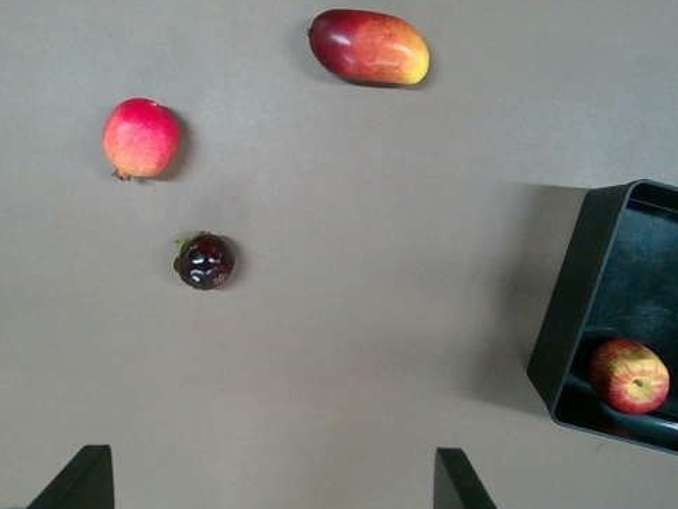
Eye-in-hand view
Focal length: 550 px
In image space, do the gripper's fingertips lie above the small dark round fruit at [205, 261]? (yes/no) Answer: no
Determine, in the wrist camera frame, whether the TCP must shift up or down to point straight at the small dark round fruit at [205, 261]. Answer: up
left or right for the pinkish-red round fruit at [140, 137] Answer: left
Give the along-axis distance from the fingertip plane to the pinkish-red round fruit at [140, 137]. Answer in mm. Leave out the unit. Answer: 384
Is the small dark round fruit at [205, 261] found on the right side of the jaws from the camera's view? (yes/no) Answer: no
